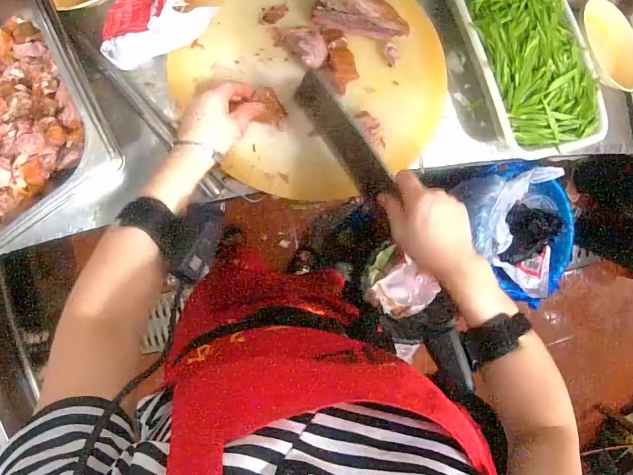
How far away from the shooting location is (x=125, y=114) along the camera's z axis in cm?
49.0

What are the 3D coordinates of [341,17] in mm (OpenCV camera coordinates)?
(39, -280, 468)

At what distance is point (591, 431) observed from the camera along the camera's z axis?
157.8 cm

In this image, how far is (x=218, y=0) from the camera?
1.519 ft

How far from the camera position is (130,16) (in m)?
0.432

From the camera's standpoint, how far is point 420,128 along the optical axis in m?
0.516

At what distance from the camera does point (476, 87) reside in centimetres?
55.7

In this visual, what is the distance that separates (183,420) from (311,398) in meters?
0.079

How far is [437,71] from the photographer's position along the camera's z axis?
0.506 m

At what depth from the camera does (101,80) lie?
0.479 meters

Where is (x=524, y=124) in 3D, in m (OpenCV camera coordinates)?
(0.291, -0.161, 0.505)

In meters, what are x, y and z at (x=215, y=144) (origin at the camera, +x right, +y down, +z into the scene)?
(-0.101, -0.097, 0.409)

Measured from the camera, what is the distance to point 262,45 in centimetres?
48.2
